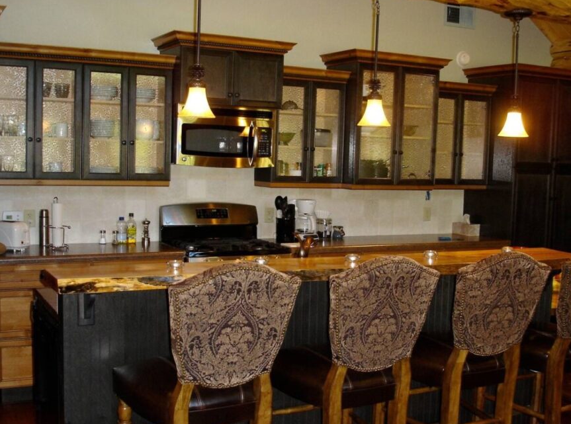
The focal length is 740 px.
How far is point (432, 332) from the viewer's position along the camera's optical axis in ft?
11.3

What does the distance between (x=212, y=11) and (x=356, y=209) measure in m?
1.98

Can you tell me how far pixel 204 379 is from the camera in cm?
243

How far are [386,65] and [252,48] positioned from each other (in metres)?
1.17

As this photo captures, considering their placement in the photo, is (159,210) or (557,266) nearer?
(557,266)

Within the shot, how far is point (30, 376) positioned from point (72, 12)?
96.0 inches

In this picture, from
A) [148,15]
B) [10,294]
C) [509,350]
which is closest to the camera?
[509,350]

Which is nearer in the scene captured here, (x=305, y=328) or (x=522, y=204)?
(x=305, y=328)

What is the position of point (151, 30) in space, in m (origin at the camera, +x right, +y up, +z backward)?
(-0.96, 1.30, -5.33)

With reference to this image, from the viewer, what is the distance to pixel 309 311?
328 cm

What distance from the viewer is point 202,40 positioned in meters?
5.01

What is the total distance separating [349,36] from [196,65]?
2.94m

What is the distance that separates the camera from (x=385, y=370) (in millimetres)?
2820

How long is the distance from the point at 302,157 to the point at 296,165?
73 millimetres

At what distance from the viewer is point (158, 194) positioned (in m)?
5.43

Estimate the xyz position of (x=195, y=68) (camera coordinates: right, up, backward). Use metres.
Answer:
(-0.40, 0.64, -3.30)

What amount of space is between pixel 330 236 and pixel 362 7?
1.88 metres

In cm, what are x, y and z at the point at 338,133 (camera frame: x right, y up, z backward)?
(41, 61, -575)

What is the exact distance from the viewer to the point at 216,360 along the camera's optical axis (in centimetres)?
243

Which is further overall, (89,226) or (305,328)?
(89,226)

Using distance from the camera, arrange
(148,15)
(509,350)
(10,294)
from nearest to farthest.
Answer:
(509,350)
(10,294)
(148,15)

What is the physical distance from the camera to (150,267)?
309 centimetres

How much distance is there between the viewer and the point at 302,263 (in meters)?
3.25
